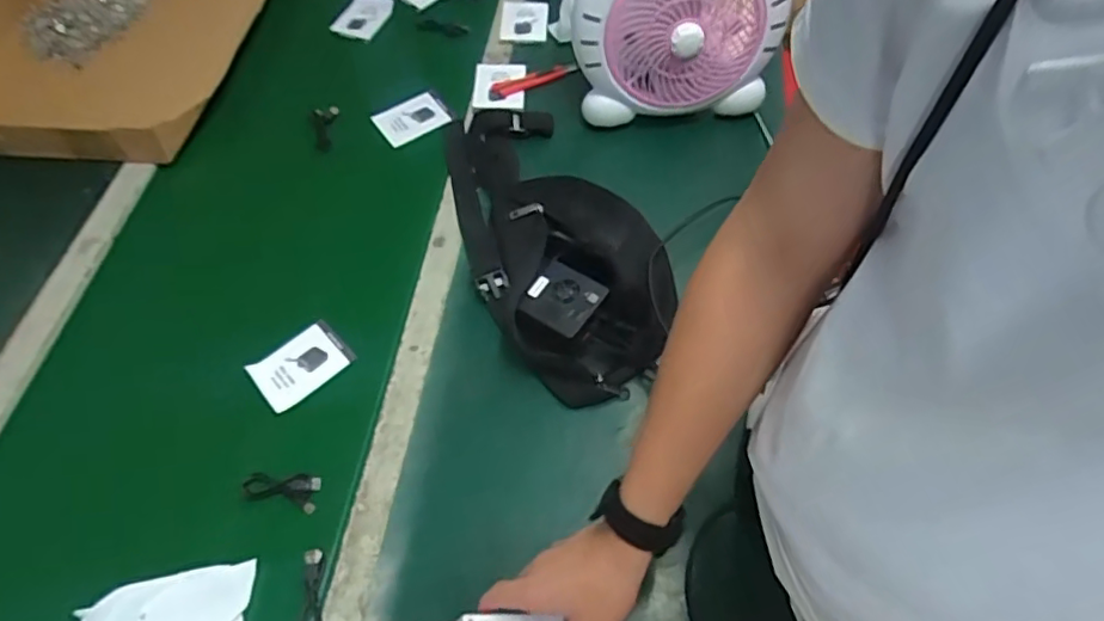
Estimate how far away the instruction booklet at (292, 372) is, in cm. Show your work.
Edge pixels: (260, 393), (341, 340)
Physical size ≈ 10.7 cm
Size in the image = √((341 − 260)² + (393 − 340)²) = 97 px
Focal length ≈ 670 px
Depth = focal length × physical size ÷ size in the image = 670 × 10.7 ÷ 97 = 73.9 cm
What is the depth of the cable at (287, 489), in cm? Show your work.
Edge pixels: (242, 488), (315, 505)
Physical size ≈ 7.5 cm
Size in the image = √((315 − 242)² + (505 − 488)²) = 75 px
Depth = focal length × physical size ÷ size in the image = 670 × 7.5 ÷ 75 = 67.0 cm
